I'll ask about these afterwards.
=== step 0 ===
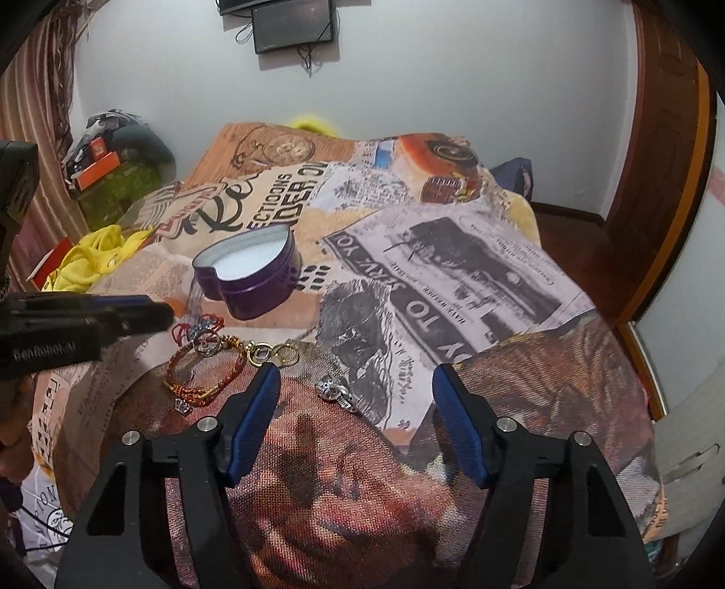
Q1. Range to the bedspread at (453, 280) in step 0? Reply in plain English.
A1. Around 21.8cm.

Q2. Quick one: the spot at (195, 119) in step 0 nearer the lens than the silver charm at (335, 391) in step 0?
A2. no

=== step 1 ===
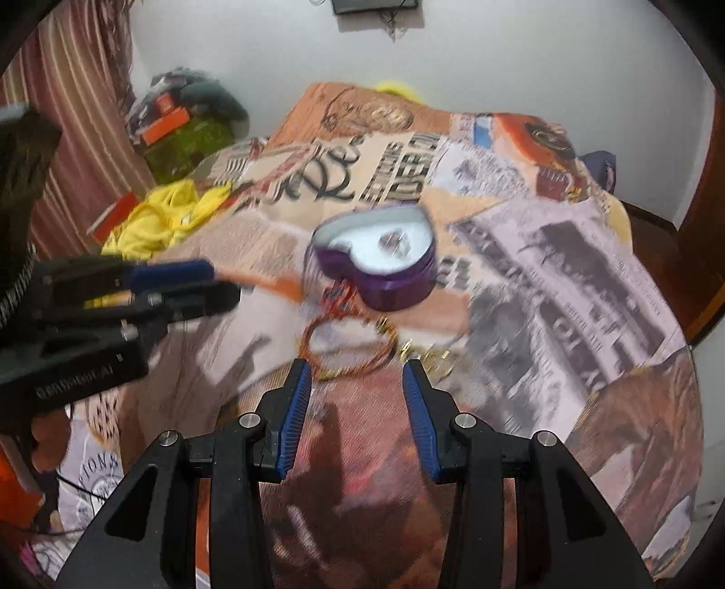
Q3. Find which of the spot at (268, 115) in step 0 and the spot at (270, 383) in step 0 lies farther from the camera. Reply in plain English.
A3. The spot at (268, 115) in step 0 is further.

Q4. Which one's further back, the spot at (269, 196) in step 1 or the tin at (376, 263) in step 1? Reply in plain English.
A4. The spot at (269, 196) in step 1 lies farther out.

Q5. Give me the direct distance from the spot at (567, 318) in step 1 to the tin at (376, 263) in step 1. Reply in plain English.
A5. Best guess: 14.4cm.

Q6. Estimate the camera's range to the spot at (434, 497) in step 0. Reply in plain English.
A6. Estimated at 10.5cm.

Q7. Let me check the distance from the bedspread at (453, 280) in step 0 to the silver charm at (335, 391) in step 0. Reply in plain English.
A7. Estimated: 12.9cm.

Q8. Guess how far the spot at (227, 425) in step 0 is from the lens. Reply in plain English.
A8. Close to 7.5cm.

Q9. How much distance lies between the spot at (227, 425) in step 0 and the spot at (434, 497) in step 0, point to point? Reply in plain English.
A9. Best guess: 9.9cm.

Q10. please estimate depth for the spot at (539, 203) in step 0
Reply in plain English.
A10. Its depth is about 145.5cm.

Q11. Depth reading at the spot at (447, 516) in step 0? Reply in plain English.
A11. Its depth is about 9.6cm.

